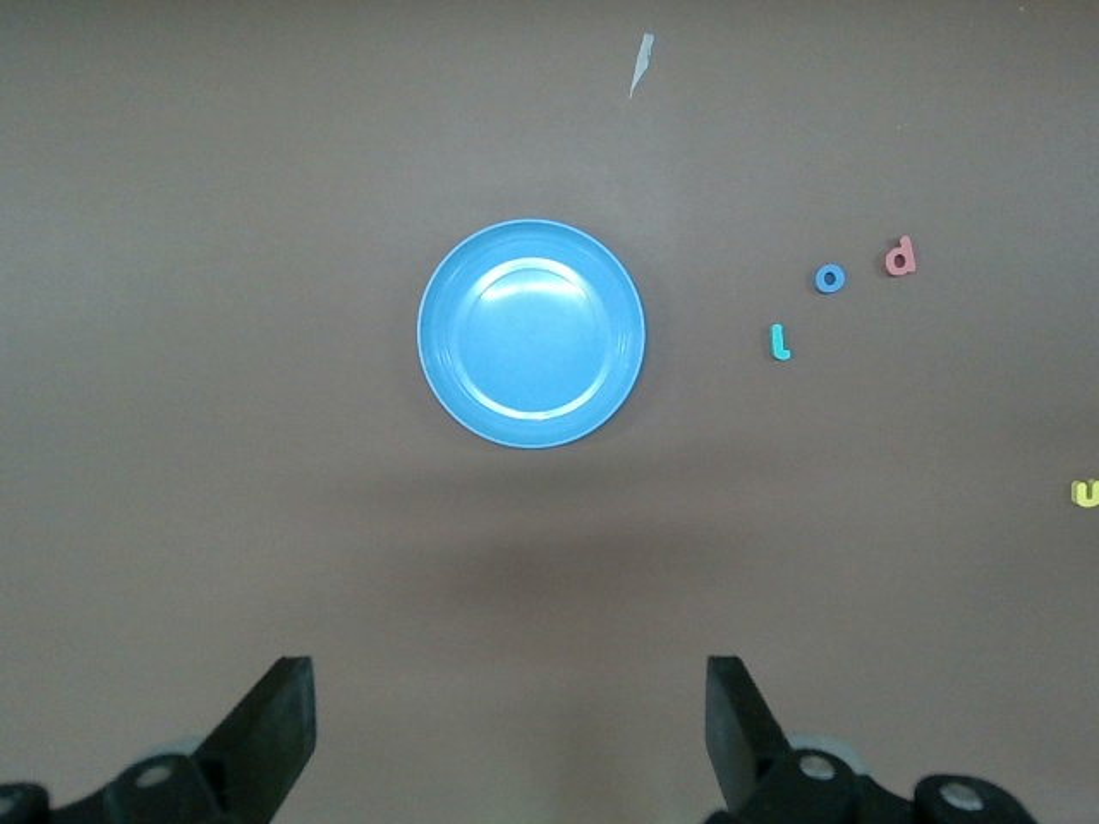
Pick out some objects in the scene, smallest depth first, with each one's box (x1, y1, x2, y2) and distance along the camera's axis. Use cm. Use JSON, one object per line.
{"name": "pink letter d", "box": [884, 235, 917, 276], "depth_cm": 58.8}
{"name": "blue letter o", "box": [814, 264, 845, 294], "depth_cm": 58.9}
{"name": "blue plate", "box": [417, 220, 646, 448], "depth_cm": 59.7}

